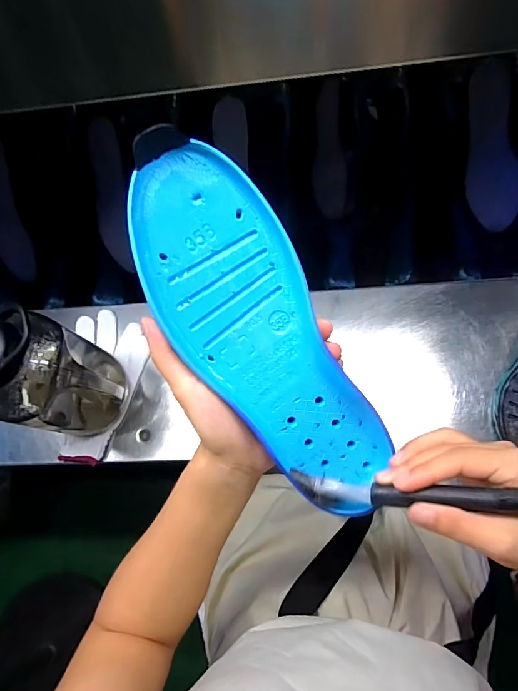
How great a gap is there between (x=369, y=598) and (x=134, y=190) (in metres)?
0.377

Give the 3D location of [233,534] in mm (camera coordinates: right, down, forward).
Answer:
(-33, 249, 491)

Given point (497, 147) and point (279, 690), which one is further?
point (497, 147)

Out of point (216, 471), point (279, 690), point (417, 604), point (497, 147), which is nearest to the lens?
point (279, 690)

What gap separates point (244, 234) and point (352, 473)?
0.171m

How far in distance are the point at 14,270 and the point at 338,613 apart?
0.741 m

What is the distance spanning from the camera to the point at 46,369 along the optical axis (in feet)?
1.557

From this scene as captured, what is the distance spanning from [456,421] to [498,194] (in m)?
0.351

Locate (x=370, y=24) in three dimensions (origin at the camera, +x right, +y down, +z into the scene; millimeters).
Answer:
(153, -408, 613)

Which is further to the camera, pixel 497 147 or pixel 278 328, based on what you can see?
pixel 497 147

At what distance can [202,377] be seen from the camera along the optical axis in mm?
253

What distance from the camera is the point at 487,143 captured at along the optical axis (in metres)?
0.623

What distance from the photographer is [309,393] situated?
0.865 ft

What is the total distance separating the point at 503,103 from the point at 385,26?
0.638 ft

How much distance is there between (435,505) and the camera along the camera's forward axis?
211 millimetres

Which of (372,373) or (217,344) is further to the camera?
(372,373)

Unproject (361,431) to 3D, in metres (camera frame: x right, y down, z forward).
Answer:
(0.072, 0.062, 0.269)

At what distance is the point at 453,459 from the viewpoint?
21.5 cm

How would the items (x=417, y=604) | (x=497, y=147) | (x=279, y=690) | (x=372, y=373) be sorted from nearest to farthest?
(x=279, y=690) → (x=417, y=604) → (x=372, y=373) → (x=497, y=147)

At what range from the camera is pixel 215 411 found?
0.824 ft

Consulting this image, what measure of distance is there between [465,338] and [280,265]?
1.262 feet

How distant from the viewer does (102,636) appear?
271 mm

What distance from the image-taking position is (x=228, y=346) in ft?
0.854
